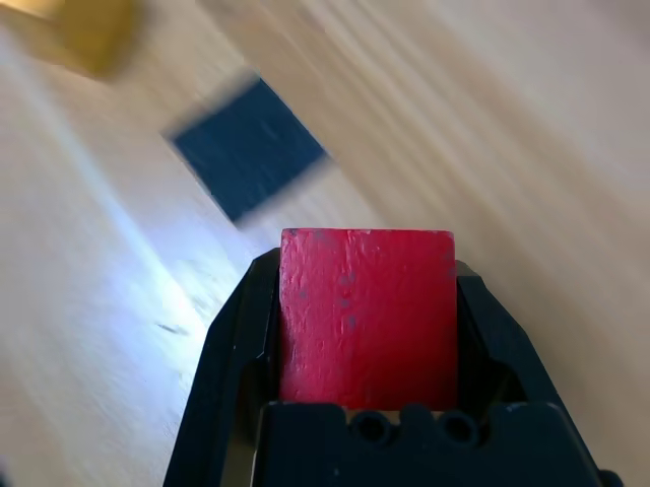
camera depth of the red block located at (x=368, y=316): 10.0 centimetres
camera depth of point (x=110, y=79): 17.9 centimetres
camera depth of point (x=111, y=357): 15.0 centimetres
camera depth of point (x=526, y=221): 15.5 centimetres
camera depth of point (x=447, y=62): 17.5 centimetres
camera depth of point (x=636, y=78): 16.8 centimetres
